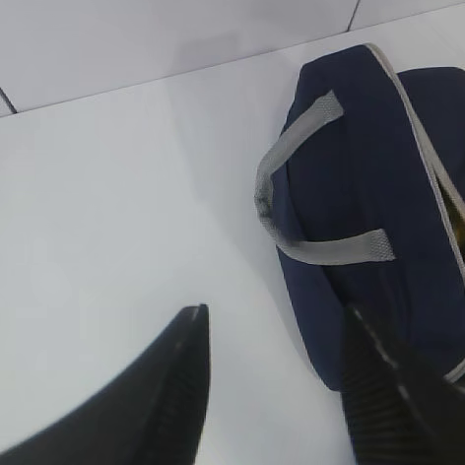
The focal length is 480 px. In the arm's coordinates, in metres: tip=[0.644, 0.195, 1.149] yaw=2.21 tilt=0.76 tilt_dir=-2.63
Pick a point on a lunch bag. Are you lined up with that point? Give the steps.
Lunch bag: pixel (386, 189)
Spot straight below the gripper: (223, 389)
Gap right in the image ~ 0.076 m
Gap up in the image ~ 0.097 m
Image right, in the arm's axes = (cos(yaw), sin(yaw)) = (cos(2.21), sin(2.21)) = (-0.597, 0.803)
Image up, in the arm's axes = (-sin(yaw), cos(yaw)) = (-0.803, -0.597)
Move = gap right * image right + gap up * image up = 0.076 * (-0.597, 0.803) + 0.097 * (-0.803, -0.597) = (-0.123, 0.003) m
Goal = tip + move = (0.644, 0.195) + (-0.123, 0.003) = (0.521, 0.198) m
Distance to move = sqrt((-0.123)**2 + 0.003**2) = 0.123 m
Lined up (within 0.02 m)? 0.123 >= 0.02, so no
